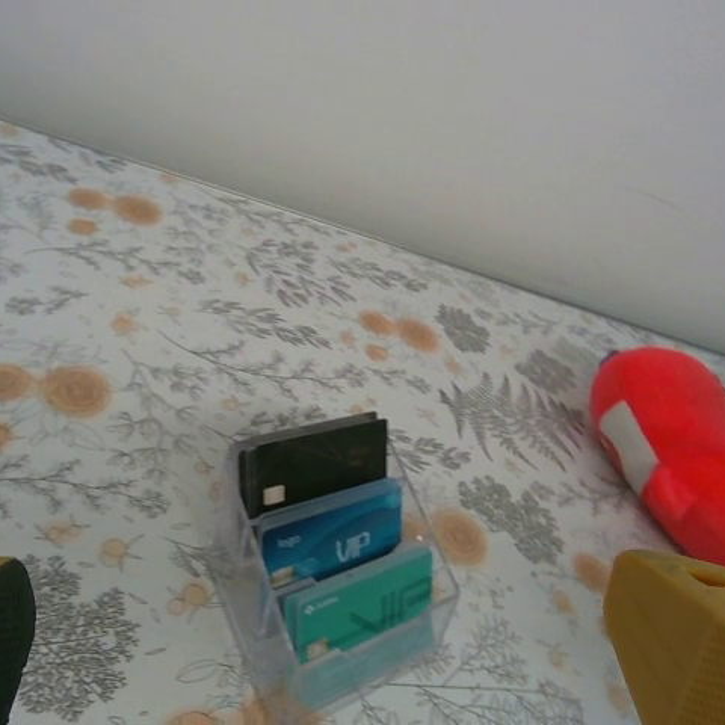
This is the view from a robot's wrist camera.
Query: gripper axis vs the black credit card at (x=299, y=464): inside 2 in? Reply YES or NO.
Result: NO.
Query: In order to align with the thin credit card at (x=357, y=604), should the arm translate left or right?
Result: right
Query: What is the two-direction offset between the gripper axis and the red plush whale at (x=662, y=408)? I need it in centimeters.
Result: right by 26.4; down by 15.0
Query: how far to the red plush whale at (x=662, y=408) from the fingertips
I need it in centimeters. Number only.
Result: 44.1
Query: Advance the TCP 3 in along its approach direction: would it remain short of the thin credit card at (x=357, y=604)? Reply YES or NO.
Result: YES.
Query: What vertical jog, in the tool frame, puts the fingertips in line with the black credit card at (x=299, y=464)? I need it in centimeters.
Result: down by 10.5
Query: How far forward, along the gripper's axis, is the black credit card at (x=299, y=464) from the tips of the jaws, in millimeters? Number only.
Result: 183
